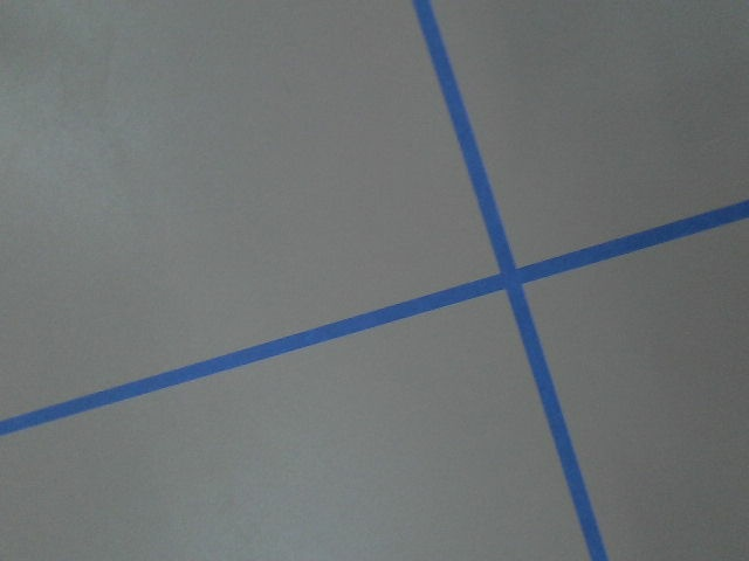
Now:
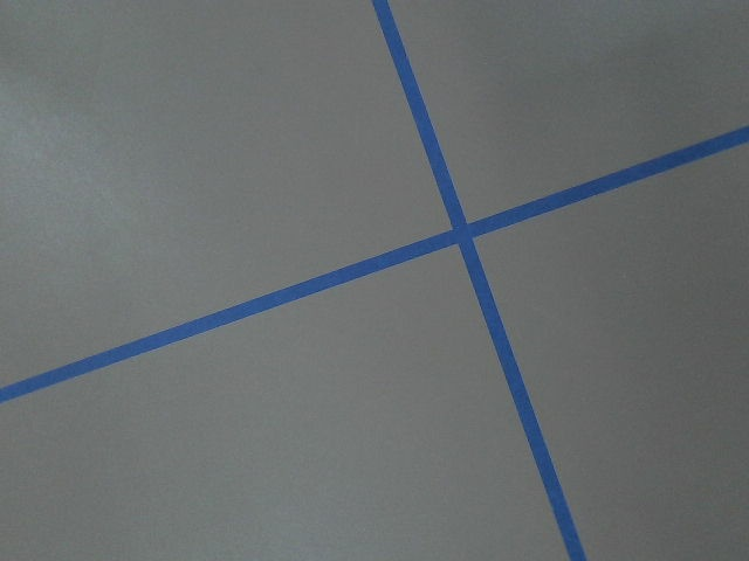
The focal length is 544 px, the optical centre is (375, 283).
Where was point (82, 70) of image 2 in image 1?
[92, 79]
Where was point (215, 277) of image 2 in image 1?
[241, 314]
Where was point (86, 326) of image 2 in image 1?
[105, 359]
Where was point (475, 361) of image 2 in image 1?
[517, 415]
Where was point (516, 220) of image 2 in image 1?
[571, 266]
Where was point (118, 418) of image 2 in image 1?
[141, 454]
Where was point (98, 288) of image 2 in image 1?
[117, 319]
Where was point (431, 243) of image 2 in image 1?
[475, 288]
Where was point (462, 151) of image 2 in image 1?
[515, 187]
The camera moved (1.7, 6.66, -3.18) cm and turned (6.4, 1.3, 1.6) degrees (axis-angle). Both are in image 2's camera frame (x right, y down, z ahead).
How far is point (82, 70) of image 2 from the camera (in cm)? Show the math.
Match in image 1: (92, 79)
Lens distortion: small
Without the rotation = (92, 79) rotated by (-6.4, -1.3, -1.6) degrees = (81, 152)
Disparity in y = 152 - 70 = 82 px
Pixels from centre = 152 - 283 = -131 px
Depth = (focal length × move down - pixels from centre × move ahead) / disparity = (544 × 6.66 - (-131) × (-3.18)) / 82 = (3623.04 - 416.58) / 82 = 3206.46 / 82 = 39.1 cm
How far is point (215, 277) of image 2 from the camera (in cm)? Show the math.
Match in image 1: (241, 314)
Lens distortion: small
Without the rotation = (241, 314) rotated by (-6.4, -1.3, -1.6) degrees = (228, 380)
Disparity in y = 380 - 277 = 103 px
Pixels from centre = 380 - 283 = 97 px
Depth = (focal length × move down - pixels from centre × move ahead) / disparity = (544 × 6.66 - 97 × (-3.18)) / 103 = (3623.04 - (-308.46)) / 103 = 3931.5 / 103 = 38.2 cm
